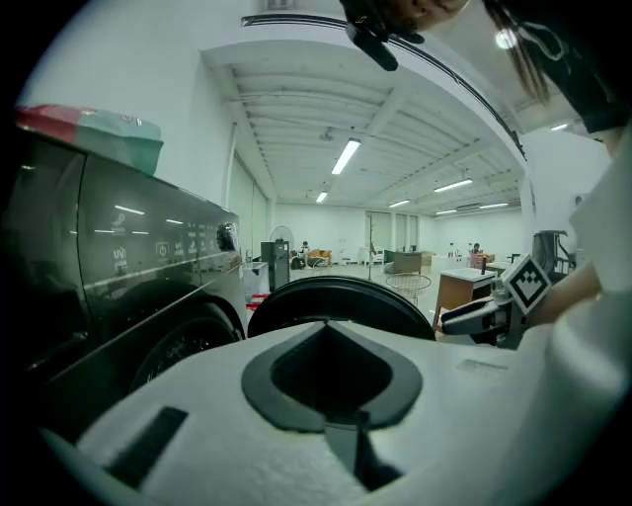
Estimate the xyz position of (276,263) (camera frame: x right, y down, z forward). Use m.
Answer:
(-0.749, 0.203, 2.603)

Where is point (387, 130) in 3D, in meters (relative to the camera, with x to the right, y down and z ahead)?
(1.102, -1.951, 1.897)

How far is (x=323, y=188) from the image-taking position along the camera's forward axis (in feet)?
15.62

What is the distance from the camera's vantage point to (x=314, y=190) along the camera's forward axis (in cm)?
488.7

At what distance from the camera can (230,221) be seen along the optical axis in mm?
303

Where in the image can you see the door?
(335,295)

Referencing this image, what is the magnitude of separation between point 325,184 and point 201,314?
4.83 m

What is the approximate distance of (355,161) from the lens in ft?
9.82

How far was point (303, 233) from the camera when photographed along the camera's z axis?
5.29 meters

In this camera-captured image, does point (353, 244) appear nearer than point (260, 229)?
No

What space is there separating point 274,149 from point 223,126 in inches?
55.56

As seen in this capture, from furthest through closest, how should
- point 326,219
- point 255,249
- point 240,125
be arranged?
point 326,219 → point 255,249 → point 240,125

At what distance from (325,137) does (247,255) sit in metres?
1.84

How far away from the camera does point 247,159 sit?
2.41 meters

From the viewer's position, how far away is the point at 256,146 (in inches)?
91.51

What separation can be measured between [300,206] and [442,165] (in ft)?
14.24

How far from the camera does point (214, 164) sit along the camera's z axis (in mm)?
1290
